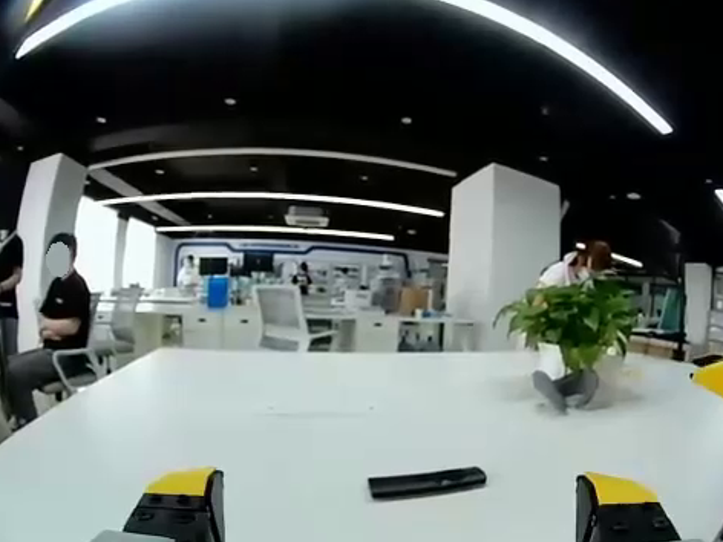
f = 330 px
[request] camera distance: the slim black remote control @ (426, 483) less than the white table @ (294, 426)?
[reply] yes
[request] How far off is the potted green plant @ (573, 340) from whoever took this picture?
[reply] around 2.1 ft
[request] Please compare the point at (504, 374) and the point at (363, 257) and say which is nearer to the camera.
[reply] the point at (504, 374)
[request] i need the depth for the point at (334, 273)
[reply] around 17.6 ft
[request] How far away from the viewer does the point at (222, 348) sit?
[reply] around 8.0 ft
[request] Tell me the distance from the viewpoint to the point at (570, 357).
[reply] around 2.1 ft
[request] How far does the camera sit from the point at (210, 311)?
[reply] around 9.2 ft
